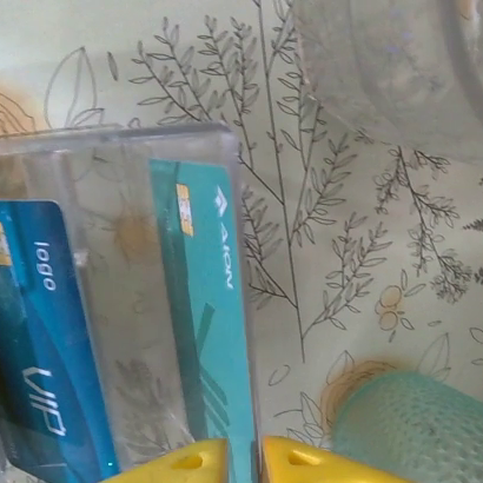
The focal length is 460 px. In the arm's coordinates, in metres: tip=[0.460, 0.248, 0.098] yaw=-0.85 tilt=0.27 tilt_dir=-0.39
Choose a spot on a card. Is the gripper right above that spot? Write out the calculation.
Card: at (10, 259)
Where the gripper would land: (188, 314)
Offset right in the image ≈ -0.046 m
Offset up in the image ≈ 0.035 m
Image right, in the arm's axes = (cos(yaw), sin(yaw)) = (cos(-0.85), sin(-0.85)) = (0.660, -0.751)
Image up, in the arm's axes = (-sin(yaw), cos(yaw)) = (0.751, 0.660)
Move = offset right × image right + offset up × image up = -0.046 × (0.660, -0.751) + 0.035 × (0.751, 0.660) = (-0.004, 0.058) m
Goal = tip + move = (0.460, 0.248) + (-0.004, 0.058) = (0.456, 0.306) m
Distance to move = √((-0.004)² + 0.058²) = 0.058 m
Lined up (within 0.02 m)? 0.058 ≥ 0.02, so no
